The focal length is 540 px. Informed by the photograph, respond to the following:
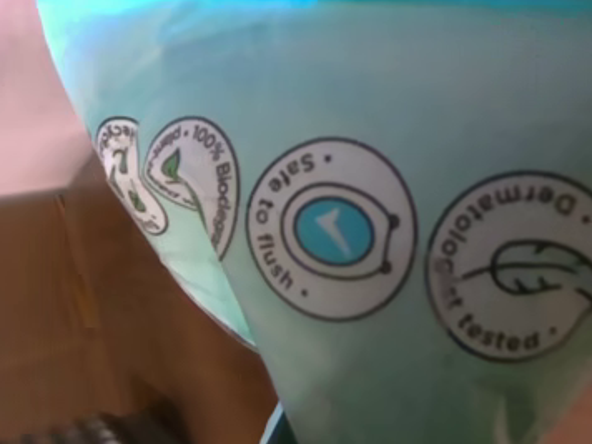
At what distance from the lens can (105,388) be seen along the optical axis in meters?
0.741

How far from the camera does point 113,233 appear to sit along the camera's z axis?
57.7 centimetres

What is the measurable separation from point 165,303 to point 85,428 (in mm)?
160

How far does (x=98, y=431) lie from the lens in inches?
20.75

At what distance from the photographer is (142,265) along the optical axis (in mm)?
509

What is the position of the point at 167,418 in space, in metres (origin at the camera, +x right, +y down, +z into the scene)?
(-0.120, 0.188, 0.549)

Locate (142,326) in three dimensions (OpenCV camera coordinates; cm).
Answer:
(-14.6, 10.1, 55.8)

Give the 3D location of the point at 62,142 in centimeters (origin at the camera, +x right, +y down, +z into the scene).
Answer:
(-21.1, -7.4, 53.0)

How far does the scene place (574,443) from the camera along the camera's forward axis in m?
0.140

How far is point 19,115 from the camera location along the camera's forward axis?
430 millimetres

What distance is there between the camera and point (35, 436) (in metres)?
0.531

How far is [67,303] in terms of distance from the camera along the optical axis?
2.413 ft

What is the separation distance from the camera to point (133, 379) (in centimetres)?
64.2

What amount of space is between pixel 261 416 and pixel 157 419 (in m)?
0.249

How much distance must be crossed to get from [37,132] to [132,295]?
0.177 m
